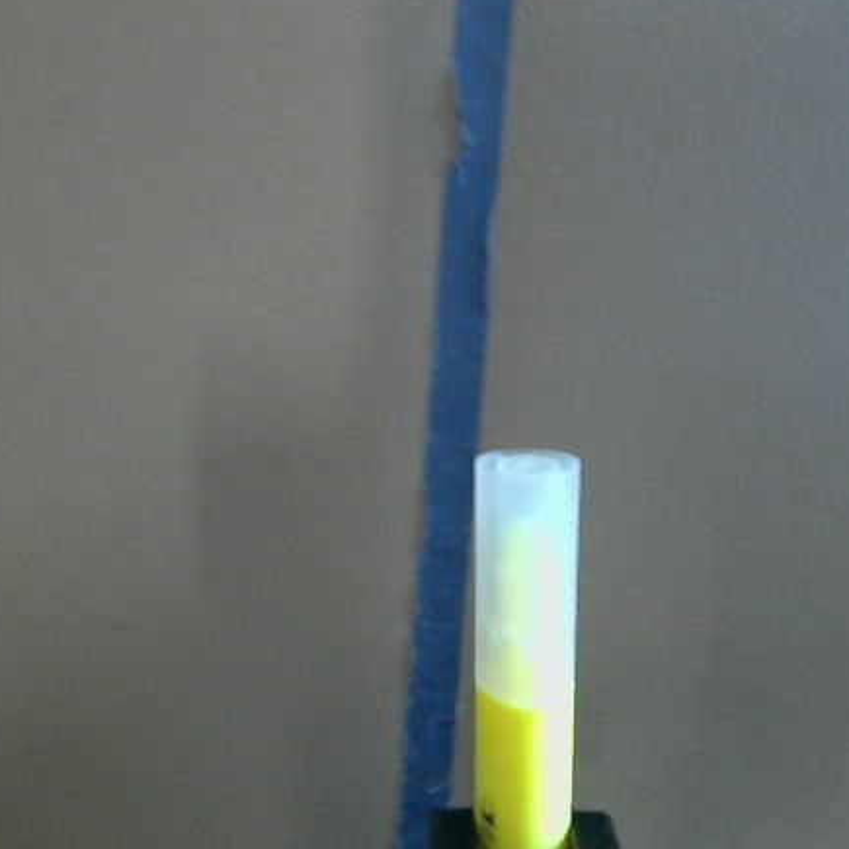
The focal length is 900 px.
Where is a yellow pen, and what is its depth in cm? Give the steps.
Location: (527, 492)
Opposite edges: (477, 649), (574, 649)
Size in the image = 574 − 477 = 97 px
True size ≈ 1.5 cm
Distance = focal length × true size / size in the image = 900 × 1.5 / 97 = 13.9 cm
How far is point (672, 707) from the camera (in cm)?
17.4
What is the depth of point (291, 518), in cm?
17.5
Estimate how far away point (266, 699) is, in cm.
17.8
